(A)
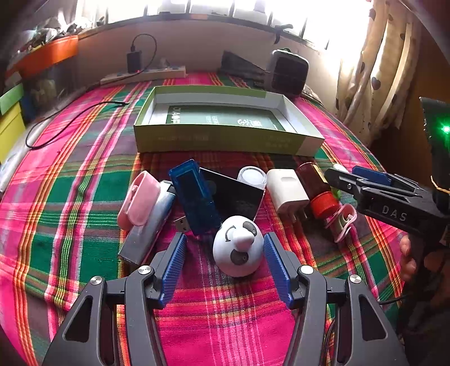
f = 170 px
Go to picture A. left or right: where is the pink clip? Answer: left
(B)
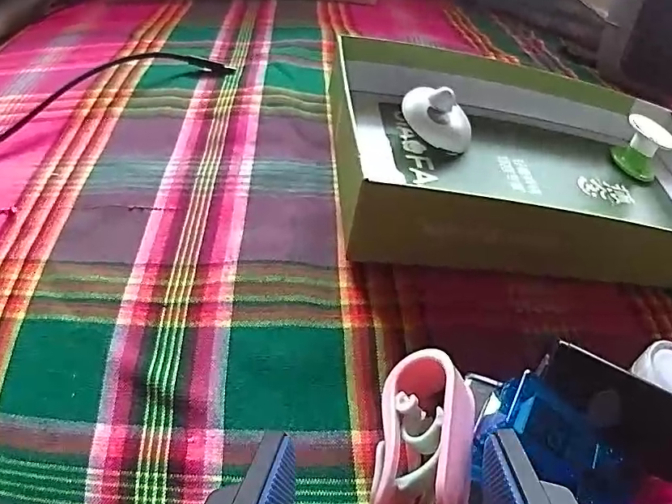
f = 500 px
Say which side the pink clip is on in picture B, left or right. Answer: right
